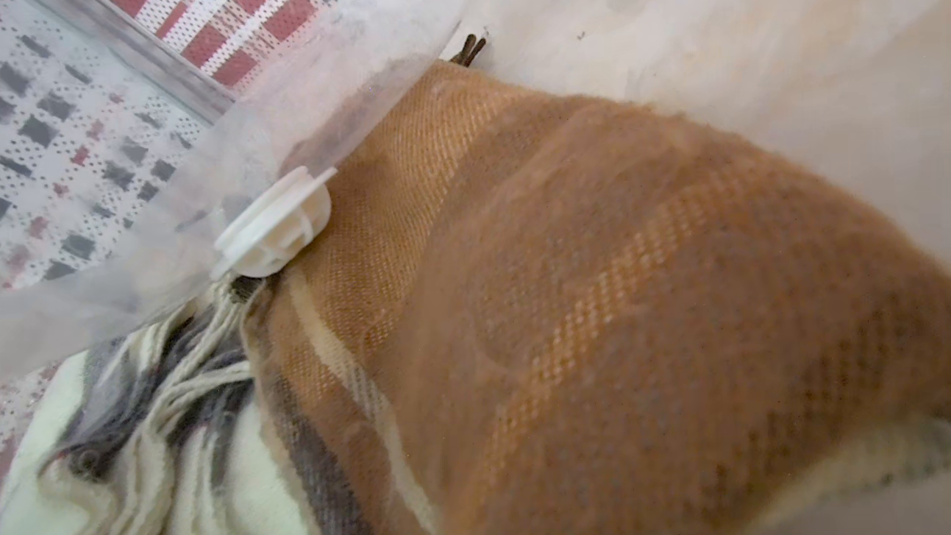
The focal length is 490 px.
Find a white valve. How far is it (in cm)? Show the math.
Location: (282, 221)
Edges: (253, 202), (298, 251)
Size in pixels = sqrt((298 - 253)^2 + (251 - 202)^2) = 67 px
Real size ≈ 2.2 cm
Distance from the camera = focal length * real size / size in pixels = 490 * 2.2 / 67 = 16.1 cm
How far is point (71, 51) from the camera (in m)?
0.51
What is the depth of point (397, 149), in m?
0.17
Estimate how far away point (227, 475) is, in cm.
16.2
